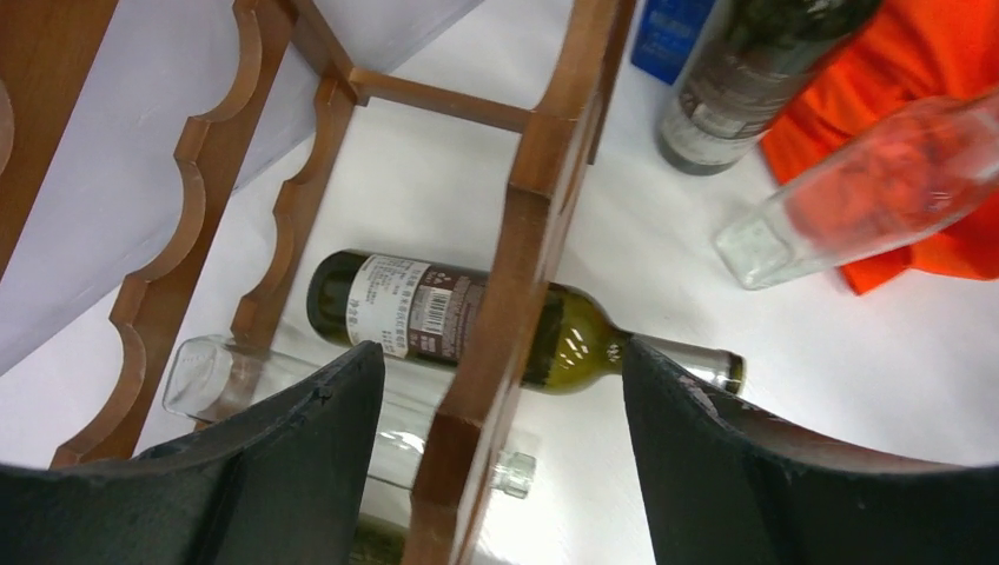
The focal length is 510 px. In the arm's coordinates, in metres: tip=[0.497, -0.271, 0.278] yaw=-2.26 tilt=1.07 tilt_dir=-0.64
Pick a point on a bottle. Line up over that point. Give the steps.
Bottle: at (401, 303)
Going straight down, the gripper lands at: (504, 349)
Gap right in the picture ~ -0.084 m
Gap up in the picture ~ 0.040 m
Picture right, in the arm's axes = (cos(yaw), sin(yaw)) = (cos(-2.26), sin(-2.26)) = (-0.636, -0.772)
Picture up, in the arm's axes = (-sin(yaw), cos(yaw)) = (0.772, -0.636)
Move = gap right * picture right + gap up * picture up = -0.084 * (-0.636, -0.772) + 0.040 * (0.772, -0.636) = (0.084, 0.039) m
New position = tip + move = (0.497, -0.271) + (0.084, 0.039) = (0.581, -0.232) m
Length of the move = sqrt(0.084**2 + 0.039**2) = 0.093 m
Lined up before the move (within 0.02 m)? 0.093 >= 0.02, so no
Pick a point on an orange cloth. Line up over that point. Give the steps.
Orange cloth: at (924, 52)
Going straight down, the gripper lands at: (504, 349)
Gap right in the picture ~ 0.265 m
Gap up in the picture ~ 0.202 m
Picture right, in the arm's axes = (cos(yaw), sin(yaw)) = (cos(-2.26), sin(-2.26)) = (-0.636, -0.772)
Picture up, in the arm's axes = (-sin(yaw), cos(yaw)) = (0.772, -0.636)
Move = gap right * picture right + gap up * picture up = 0.265 * (-0.636, -0.772) + 0.202 * (0.772, -0.636) = (-0.013, -0.333) m
New position = tip + move = (0.497, -0.271) + (-0.013, -0.333) = (0.484, -0.604) m
Length of the move = sqrt((-0.013)**2 + (-0.333)**2) = 0.333 m
Lined up before the move (within 0.02 m)? 0.333 >= 0.02, so no
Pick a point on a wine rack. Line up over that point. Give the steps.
Wine rack: at (279, 24)
Going straight down, the gripper lands at: (504, 349)
Gap right in the picture ~ -0.146 m
Gap up in the picture ~ 0.204 m
Picture right, in the arm's axes = (cos(yaw), sin(yaw)) = (cos(-2.26), sin(-2.26)) = (-0.636, -0.772)
Picture up, in the arm's axes = (-sin(yaw), cos(yaw)) = (0.772, -0.636)
Move = gap right * picture right + gap up * picture up = -0.146 * (-0.636, -0.772) + 0.204 * (0.772, -0.636) = (0.250, -0.017) m
New position = tip + move = (0.497, -0.271) + (0.250, -0.017) = (0.747, -0.288) m
Length of the move = sqrt(0.250**2 + (-0.017)**2) = 0.251 m
Lined up before the move (within 0.02 m)? 0.251 >= 0.02, so no
